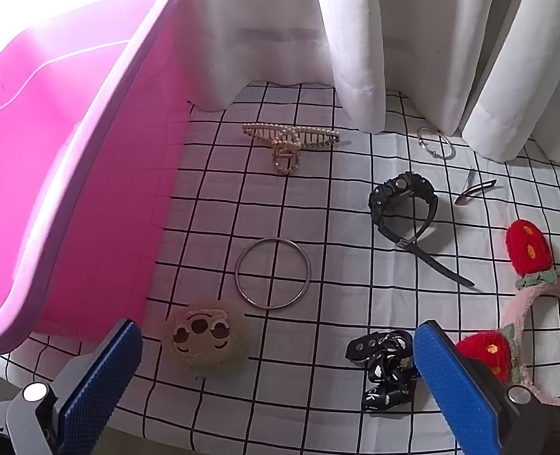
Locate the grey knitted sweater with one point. I can't spot any grey knitted sweater.
is the spot at x=187, y=414 closer than 55cm to the camera Yes.
How far back from the lens is the spot at x=495, y=330? I need it in centimeters. Reply in plain English. From the lens, the spot at x=495, y=330 is about 25.8cm away.
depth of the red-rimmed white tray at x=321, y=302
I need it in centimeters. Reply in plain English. The camera can't see the red-rimmed white tray from here.
Find a pink bin. Give the pixel, then the depth in centimeters. x=19, y=167, 33.4cm
Relative to the camera, is the plush face clip nearer than the spot at x=98, y=109? No.
